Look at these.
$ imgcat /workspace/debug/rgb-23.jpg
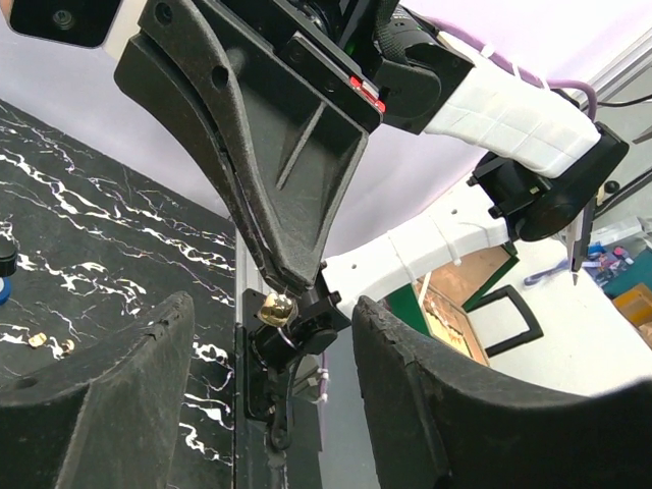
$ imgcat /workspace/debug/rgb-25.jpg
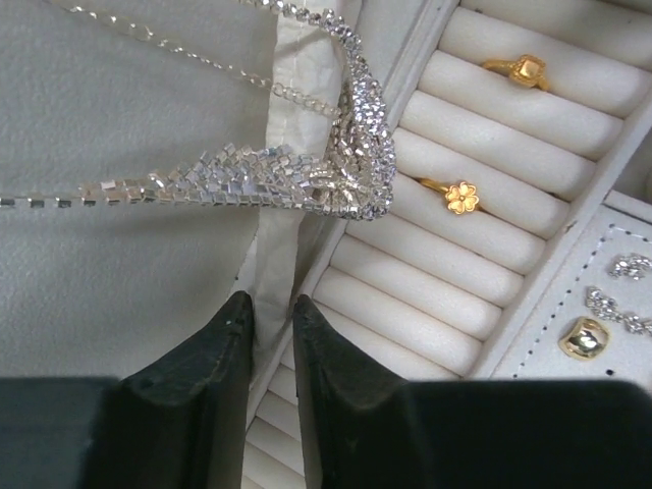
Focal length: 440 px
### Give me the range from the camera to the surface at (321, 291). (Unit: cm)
16.0cm

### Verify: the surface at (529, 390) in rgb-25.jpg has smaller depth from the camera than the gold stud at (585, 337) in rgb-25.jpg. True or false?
true

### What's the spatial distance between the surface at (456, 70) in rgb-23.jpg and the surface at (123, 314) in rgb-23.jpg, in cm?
39.9cm

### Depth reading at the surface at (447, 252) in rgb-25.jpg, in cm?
15.0cm

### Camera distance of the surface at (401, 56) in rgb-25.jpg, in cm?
13.2cm

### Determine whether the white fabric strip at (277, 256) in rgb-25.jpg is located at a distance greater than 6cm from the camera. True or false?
true

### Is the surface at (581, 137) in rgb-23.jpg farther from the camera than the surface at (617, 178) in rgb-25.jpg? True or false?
true

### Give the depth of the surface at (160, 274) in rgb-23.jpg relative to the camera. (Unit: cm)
54.2cm

